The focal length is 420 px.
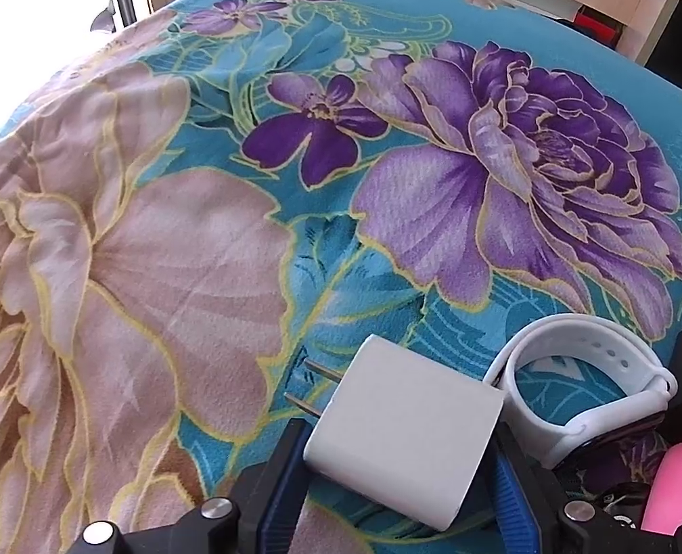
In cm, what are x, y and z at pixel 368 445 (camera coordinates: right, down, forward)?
(0.6, 4.1, 9.7)

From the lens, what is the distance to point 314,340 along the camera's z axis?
0.133 m

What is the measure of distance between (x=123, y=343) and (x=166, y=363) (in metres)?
0.019

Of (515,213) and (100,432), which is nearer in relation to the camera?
(100,432)

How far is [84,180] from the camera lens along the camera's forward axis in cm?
16.8

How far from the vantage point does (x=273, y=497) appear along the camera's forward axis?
0.080 metres

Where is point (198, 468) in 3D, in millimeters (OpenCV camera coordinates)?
(-45, 57, 112)

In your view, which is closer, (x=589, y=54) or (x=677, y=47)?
(x=589, y=54)

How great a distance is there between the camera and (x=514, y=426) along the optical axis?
4.03 inches

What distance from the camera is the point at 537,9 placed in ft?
3.737

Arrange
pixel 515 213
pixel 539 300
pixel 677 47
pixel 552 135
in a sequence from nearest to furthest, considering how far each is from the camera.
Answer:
pixel 539 300 → pixel 515 213 → pixel 552 135 → pixel 677 47

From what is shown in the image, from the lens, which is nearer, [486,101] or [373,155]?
[373,155]

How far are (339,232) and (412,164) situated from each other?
1.90 inches

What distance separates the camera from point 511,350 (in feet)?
0.370

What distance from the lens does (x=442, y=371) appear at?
108 mm

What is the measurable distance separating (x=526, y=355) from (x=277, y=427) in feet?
0.268

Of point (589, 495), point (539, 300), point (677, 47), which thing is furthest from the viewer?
point (677, 47)

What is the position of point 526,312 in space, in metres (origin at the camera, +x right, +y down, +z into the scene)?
(0.067, 0.012, 0.139)

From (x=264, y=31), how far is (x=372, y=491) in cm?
27.1

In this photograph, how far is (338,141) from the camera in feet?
0.596

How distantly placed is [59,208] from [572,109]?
282mm

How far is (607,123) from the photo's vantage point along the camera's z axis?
0.206m

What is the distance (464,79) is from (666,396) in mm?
199
